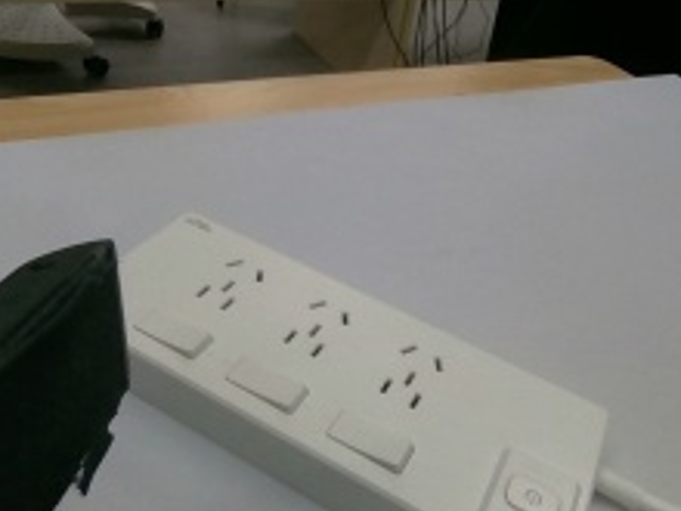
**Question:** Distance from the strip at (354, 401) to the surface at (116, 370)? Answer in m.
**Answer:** approximately 0.176 meters

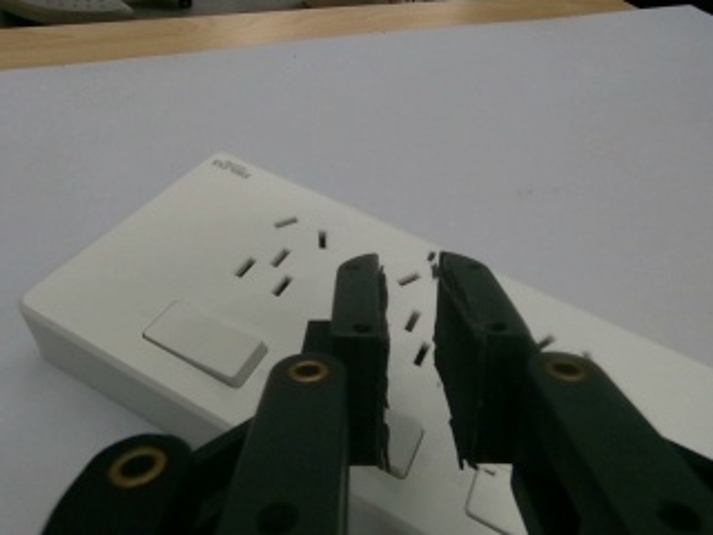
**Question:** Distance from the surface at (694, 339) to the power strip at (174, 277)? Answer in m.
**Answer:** approximately 0.190 meters

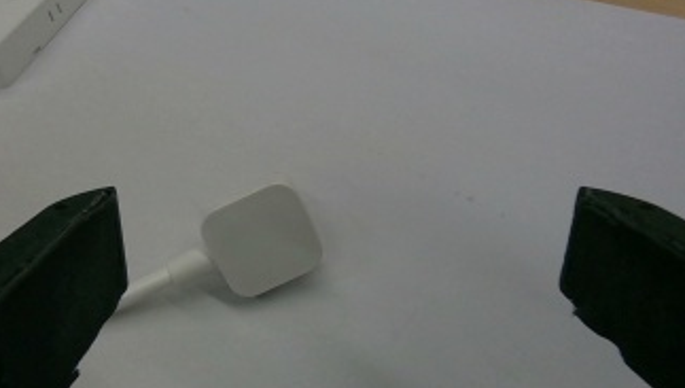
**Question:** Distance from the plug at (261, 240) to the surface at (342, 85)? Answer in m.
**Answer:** approximately 0.135 meters

